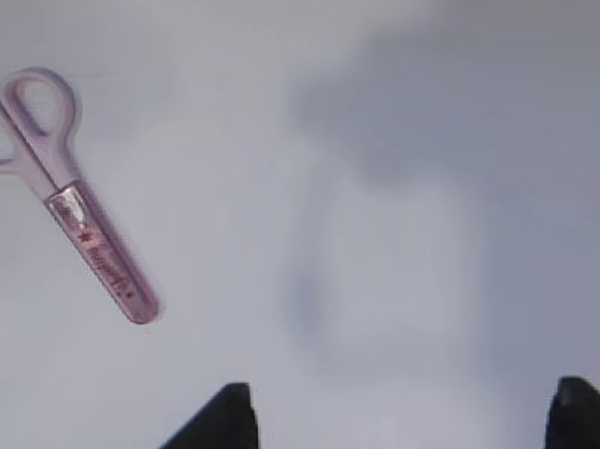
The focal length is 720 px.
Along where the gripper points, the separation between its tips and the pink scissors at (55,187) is 20.8 centimetres.
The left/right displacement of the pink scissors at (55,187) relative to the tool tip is 14.7 centimetres left.
